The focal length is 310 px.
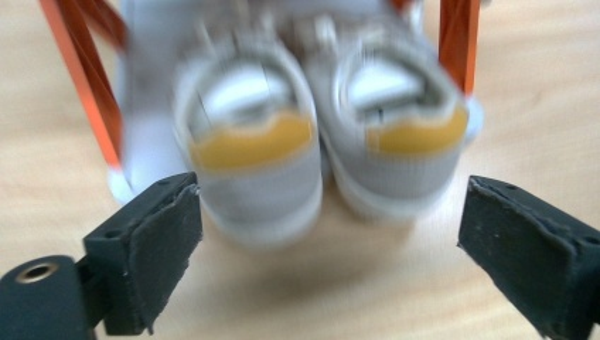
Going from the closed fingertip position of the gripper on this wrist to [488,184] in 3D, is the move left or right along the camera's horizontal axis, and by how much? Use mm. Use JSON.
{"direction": "right", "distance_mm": 41}

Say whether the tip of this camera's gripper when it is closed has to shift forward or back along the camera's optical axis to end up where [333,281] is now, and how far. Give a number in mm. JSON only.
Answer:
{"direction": "forward", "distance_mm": 46}

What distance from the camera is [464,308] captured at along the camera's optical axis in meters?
0.155

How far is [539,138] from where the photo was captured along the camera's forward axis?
0.708ft

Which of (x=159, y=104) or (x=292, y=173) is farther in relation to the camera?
(x=159, y=104)

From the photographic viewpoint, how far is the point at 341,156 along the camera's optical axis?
0.144 meters

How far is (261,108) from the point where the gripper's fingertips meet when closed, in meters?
0.055

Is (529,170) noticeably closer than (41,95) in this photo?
Yes

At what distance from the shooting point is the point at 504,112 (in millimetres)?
227

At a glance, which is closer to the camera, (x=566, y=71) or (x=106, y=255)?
(x=106, y=255)

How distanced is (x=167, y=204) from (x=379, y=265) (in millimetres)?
124

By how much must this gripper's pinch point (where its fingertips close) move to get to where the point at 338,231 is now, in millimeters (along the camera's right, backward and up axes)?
(12, -61, -27)

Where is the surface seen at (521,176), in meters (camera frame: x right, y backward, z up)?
(0.144, -0.198, -0.004)

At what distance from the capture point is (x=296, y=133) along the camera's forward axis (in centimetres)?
11.5

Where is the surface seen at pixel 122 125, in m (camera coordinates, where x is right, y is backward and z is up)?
(-0.112, -0.193, 0.028)

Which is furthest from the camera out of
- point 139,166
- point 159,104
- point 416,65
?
point 159,104

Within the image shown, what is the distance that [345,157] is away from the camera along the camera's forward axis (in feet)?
0.467

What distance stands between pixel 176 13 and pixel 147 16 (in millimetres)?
24

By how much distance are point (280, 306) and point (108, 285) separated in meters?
0.105

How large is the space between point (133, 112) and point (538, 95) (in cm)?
30.0

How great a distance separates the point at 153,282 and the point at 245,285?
3.70 inches

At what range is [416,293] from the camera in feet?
0.518

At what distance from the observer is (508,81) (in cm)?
24.6

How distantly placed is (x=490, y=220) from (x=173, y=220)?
82 mm

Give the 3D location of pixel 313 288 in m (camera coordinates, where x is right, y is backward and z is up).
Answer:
(0.007, -0.158, -0.061)

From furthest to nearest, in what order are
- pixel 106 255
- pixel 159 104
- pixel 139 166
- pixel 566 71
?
1. pixel 566 71
2. pixel 159 104
3. pixel 139 166
4. pixel 106 255

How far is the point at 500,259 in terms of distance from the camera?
7.6 centimetres
